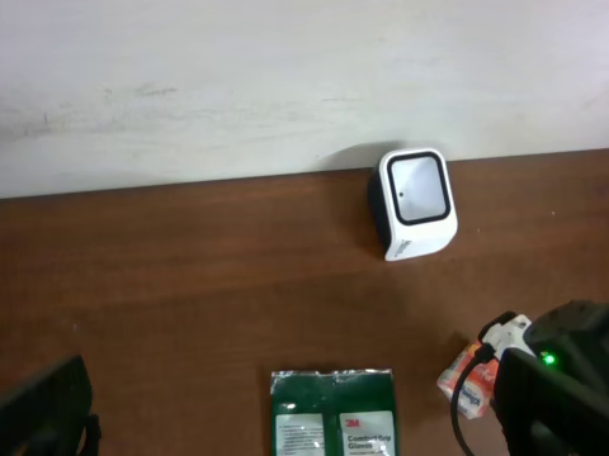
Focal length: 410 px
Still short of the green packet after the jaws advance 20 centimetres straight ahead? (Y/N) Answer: Y.
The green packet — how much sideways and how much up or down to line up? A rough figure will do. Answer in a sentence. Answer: Slide 4 centimetres to the right and 30 centimetres down.
